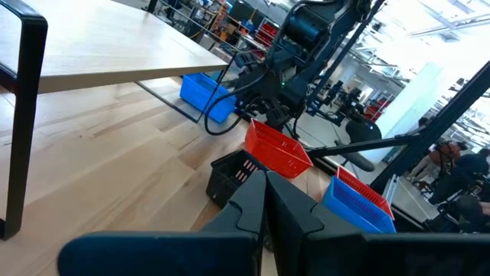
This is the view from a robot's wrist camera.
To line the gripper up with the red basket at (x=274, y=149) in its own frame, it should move 5 cm to the right and 15 cm down.
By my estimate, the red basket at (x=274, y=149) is 54 cm from the camera.
